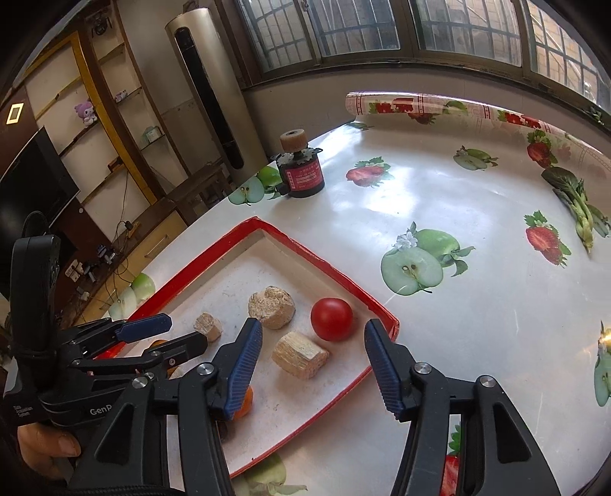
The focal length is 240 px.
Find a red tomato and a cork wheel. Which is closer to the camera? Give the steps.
Red tomato: pixel (331, 319), depth ~ 16.7 cm
Cork wheel: pixel (294, 141), depth ~ 26.4 cm
Comparison: 16.7 < 26.4
Answer: red tomato
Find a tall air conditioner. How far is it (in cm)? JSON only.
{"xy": [214, 88], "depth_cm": 124.8}
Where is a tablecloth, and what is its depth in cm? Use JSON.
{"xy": [439, 214], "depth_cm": 23.8}
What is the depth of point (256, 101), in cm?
158.0
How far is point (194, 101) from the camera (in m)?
1.462
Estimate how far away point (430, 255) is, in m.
0.208
